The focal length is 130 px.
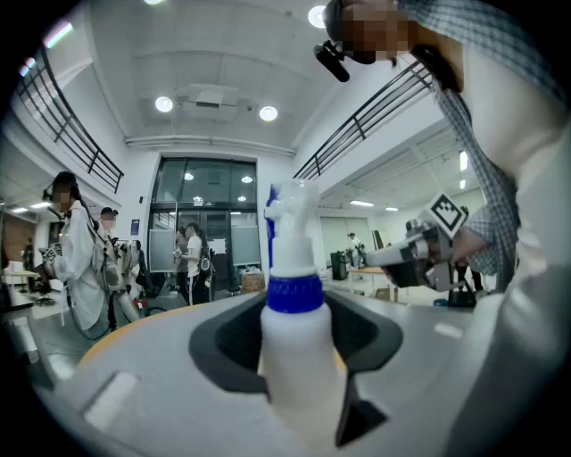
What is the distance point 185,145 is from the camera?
2.829 m

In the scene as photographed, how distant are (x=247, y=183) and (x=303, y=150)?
74.15 inches

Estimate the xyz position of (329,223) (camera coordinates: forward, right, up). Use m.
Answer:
(4.530, 1.451, 0.135)

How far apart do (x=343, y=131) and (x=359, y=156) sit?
766mm

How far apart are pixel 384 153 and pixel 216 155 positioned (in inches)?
155.74

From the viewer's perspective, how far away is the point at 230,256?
3.210 meters

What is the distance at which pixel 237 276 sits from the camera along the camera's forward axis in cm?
314.8

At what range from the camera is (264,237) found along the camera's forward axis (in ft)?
11.029

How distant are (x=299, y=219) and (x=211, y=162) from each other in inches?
173.92

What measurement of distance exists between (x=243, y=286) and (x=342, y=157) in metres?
3.323

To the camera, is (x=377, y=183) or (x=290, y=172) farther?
(x=290, y=172)

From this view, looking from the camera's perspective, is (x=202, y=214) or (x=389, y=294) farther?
(x=202, y=214)

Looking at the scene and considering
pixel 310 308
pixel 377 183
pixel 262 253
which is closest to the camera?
pixel 310 308

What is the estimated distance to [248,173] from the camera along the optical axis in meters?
3.801

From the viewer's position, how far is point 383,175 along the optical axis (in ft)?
7.078

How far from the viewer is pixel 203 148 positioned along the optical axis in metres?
3.054

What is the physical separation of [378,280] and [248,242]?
133.59 inches

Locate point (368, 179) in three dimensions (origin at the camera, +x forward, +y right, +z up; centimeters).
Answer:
(235.9, 161.3, 94.8)

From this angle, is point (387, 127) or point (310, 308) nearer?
point (310, 308)

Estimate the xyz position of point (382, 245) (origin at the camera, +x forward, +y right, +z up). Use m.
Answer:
(4.996, 4.001, -0.742)

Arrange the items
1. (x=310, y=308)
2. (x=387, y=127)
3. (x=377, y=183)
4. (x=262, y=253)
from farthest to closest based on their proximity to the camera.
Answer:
(x=262, y=253)
(x=377, y=183)
(x=387, y=127)
(x=310, y=308)

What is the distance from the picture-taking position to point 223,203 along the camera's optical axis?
3362 millimetres

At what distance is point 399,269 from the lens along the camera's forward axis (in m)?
0.194
